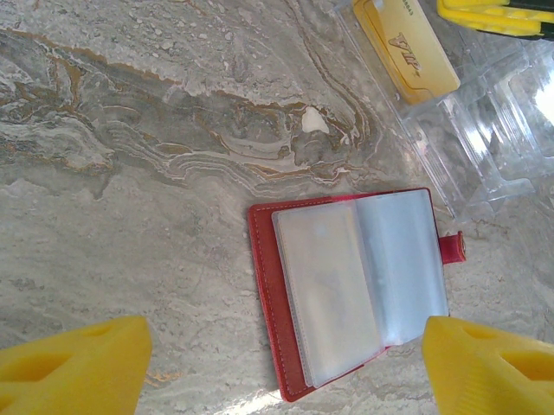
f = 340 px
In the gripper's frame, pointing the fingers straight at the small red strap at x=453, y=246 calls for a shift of 12.4 cm to the right and 6.2 cm down.
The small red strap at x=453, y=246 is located 20.1 cm from the end effector's fingertips.
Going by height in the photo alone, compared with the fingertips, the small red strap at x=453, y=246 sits higher.
